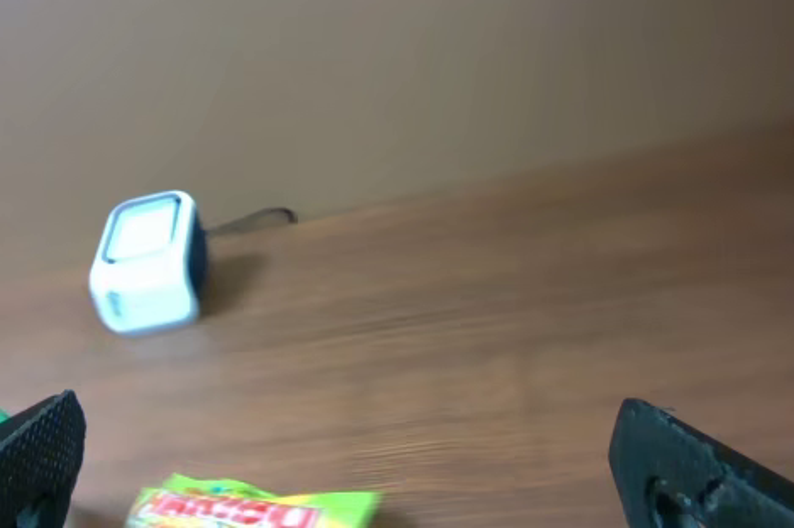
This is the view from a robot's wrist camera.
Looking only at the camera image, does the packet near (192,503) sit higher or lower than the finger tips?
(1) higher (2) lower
(2)
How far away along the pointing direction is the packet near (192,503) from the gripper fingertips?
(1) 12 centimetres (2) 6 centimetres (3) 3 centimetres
(1)
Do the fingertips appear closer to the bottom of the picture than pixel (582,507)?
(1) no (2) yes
(1)
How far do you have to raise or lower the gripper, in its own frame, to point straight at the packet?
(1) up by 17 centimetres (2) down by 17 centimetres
(2)
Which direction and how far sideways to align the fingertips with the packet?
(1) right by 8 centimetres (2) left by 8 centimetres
(2)
